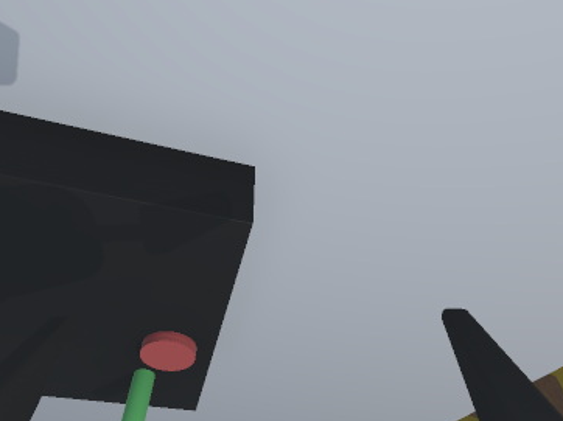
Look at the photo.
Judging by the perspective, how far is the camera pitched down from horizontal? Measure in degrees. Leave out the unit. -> 52
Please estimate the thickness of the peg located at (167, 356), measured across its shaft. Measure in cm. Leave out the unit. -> 4
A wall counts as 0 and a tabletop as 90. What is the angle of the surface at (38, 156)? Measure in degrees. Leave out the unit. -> 0
